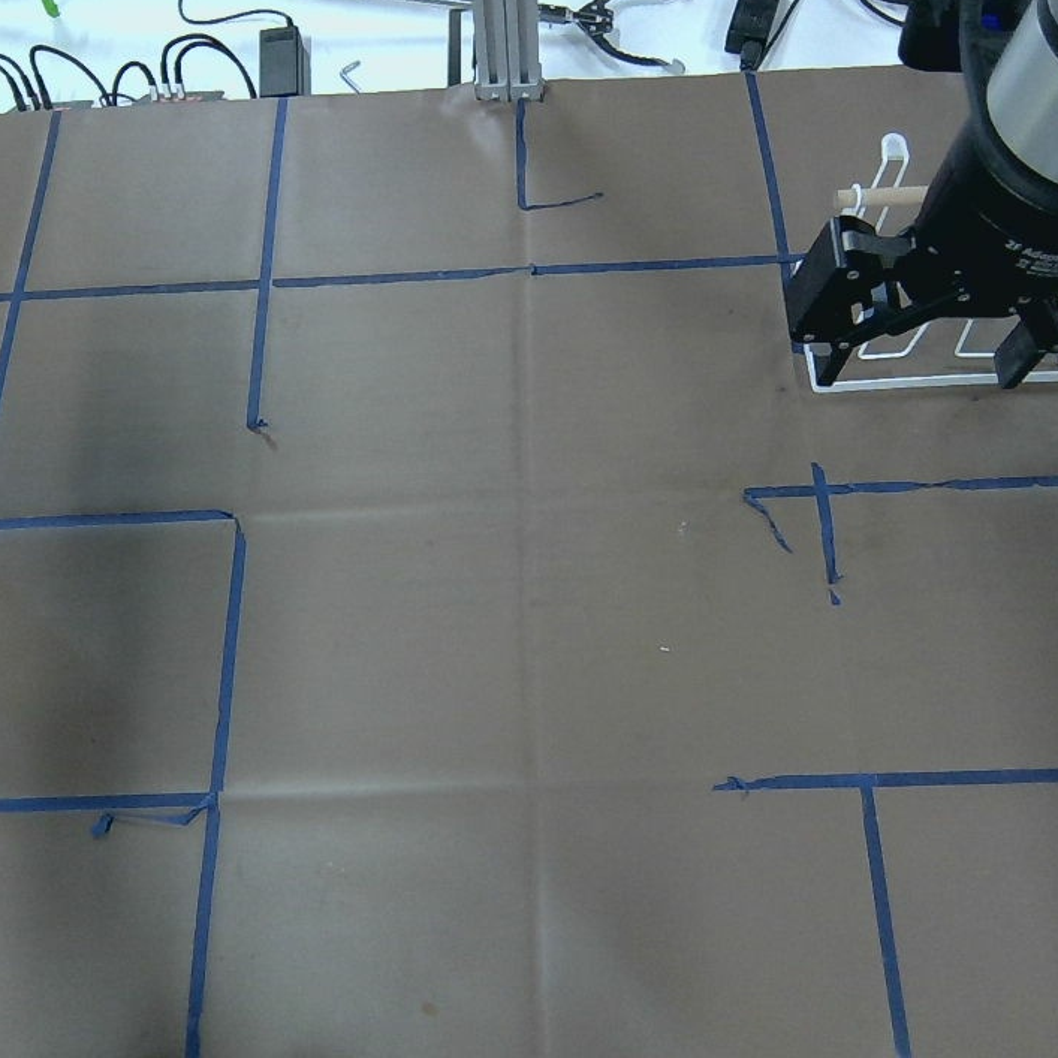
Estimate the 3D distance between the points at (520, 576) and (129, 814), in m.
0.353
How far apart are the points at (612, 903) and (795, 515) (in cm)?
34.3
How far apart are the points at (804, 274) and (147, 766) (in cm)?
61.2
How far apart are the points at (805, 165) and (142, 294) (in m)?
0.651
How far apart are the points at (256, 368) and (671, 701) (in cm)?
47.4
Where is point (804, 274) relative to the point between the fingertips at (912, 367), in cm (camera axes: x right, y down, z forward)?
-7.6, -3.0, -7.5
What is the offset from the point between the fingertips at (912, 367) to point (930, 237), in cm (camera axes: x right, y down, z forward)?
-3.6, -3.6, -11.1
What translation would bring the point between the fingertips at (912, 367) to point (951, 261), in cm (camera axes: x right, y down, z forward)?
-3.0, -2.5, -11.7
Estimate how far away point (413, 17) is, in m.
1.233
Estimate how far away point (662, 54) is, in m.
1.188
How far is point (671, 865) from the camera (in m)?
0.760
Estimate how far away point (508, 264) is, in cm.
98.8
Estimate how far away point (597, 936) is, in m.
0.739
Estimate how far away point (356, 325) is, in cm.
96.7
